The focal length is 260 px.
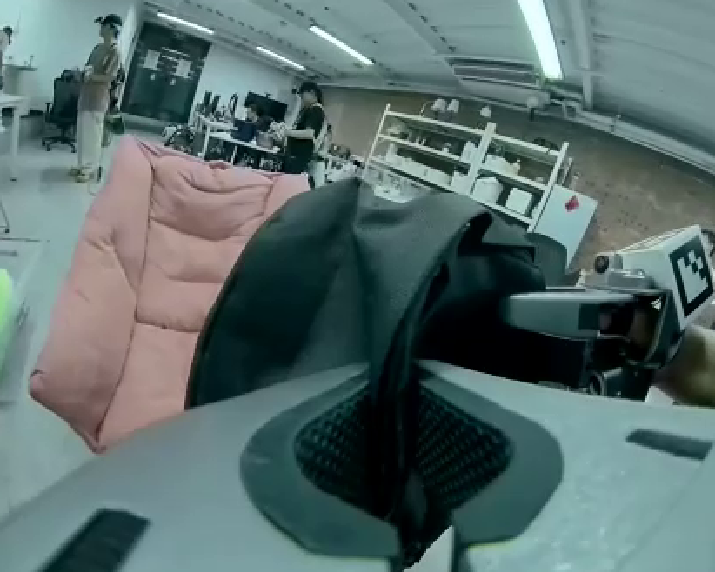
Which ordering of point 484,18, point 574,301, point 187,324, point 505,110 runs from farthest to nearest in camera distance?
point 505,110, point 484,18, point 187,324, point 574,301

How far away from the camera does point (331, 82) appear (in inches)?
189.96

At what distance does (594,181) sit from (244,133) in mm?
4350

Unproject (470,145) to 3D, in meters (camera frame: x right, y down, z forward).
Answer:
(1.594, -1.967, 3.136)

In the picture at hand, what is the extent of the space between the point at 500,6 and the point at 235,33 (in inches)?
205.86

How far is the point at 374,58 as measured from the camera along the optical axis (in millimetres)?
3795

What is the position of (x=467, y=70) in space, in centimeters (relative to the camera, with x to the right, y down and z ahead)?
(151.9, -302.0, 271.9)

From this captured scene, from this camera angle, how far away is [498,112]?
9.872 ft

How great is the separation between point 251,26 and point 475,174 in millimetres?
5494

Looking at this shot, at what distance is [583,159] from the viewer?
244.8 cm

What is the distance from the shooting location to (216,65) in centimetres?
422.7

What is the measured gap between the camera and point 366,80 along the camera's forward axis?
14.229 feet

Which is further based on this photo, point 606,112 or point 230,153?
point 230,153

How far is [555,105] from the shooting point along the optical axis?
2.350m

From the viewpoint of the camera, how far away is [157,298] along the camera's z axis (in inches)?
27.52

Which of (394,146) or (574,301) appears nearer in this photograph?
(574,301)

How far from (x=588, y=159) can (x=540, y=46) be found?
6.113 ft

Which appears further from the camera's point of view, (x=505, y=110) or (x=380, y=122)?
(x=380, y=122)

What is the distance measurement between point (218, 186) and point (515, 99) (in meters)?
4.056

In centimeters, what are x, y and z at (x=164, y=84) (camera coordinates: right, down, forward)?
(-428.1, -399.0, 393.0)

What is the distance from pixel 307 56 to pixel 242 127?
4.044 m

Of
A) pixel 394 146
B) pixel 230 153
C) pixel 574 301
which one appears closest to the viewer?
pixel 574 301

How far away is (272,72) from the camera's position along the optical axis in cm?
502.1
